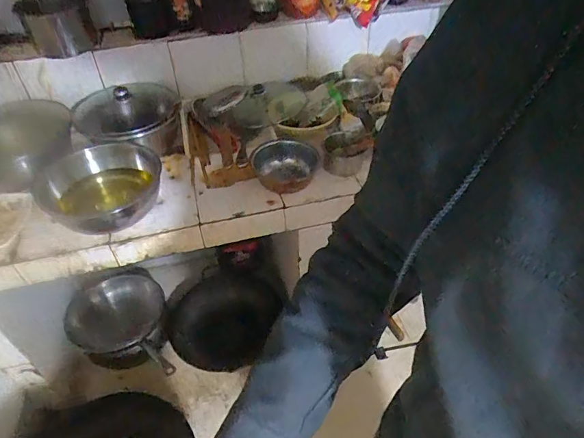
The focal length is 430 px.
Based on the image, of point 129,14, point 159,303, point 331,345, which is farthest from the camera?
point 159,303

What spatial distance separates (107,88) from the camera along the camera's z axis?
4.196 ft

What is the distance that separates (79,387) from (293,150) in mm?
969

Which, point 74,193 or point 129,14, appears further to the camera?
point 129,14

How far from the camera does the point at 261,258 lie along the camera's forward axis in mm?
1757

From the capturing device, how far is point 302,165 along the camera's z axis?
1.10m

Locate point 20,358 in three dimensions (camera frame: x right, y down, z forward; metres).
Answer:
(-0.733, 0.377, 1.167)

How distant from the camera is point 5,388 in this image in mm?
1140

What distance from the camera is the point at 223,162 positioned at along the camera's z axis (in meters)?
1.08

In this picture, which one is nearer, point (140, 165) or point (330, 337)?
point (330, 337)

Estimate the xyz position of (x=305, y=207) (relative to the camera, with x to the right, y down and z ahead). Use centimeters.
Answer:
(3.3, -2.7, 103.6)

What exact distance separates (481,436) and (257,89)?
113.9 cm

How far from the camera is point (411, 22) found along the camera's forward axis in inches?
53.08

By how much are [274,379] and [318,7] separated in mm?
1172

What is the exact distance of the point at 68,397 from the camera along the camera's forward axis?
4.264ft

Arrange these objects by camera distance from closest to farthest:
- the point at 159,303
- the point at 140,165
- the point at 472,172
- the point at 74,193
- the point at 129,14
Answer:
1. the point at 472,172
2. the point at 74,193
3. the point at 140,165
4. the point at 129,14
5. the point at 159,303

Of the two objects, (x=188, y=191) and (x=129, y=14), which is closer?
(x=188, y=191)

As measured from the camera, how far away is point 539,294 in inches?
8.15

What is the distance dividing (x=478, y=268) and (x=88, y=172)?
1.03m

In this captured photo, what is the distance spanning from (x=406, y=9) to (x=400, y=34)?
0.07 m

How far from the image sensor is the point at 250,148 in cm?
112.1

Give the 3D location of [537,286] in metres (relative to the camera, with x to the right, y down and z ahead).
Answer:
(0.118, 0.032, 0.207)

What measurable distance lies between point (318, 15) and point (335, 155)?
19.20 inches
